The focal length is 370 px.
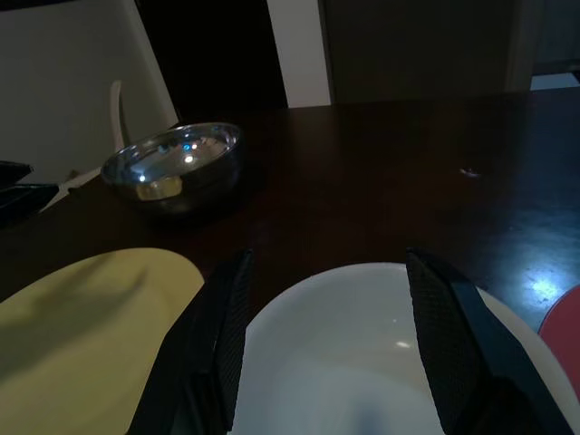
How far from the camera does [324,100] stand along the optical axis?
106.1 centimetres

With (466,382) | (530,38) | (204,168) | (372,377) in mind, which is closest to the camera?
(466,382)

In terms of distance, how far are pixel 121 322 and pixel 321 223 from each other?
0.188m

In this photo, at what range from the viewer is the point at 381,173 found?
0.413 m

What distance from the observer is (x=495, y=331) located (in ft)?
0.236

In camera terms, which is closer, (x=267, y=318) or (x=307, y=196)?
(x=267, y=318)

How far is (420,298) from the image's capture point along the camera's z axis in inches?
3.86

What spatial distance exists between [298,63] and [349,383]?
0.991 meters

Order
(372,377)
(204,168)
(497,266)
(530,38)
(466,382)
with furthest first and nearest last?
(530,38) → (204,168) → (497,266) → (372,377) → (466,382)

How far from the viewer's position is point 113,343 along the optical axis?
0.877ft

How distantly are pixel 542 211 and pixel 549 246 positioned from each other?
4.7cm

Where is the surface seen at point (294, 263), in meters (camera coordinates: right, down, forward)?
(0.002, 0.043, 0.305)

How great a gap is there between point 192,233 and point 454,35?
842 mm

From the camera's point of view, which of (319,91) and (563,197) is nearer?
(563,197)

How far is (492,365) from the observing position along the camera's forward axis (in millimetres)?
66

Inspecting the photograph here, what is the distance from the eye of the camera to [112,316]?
29.2 cm

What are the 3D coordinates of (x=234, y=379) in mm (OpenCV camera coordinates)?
(-12, 36, 79)

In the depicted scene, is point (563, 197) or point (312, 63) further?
point (312, 63)

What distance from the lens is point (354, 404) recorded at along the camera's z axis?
0.182 metres

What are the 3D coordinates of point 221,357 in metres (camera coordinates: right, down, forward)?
(-0.014, 0.028, 0.071)

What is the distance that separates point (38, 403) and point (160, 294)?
3.96 inches

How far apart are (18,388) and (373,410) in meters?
0.236

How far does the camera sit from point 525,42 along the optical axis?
2.807 ft
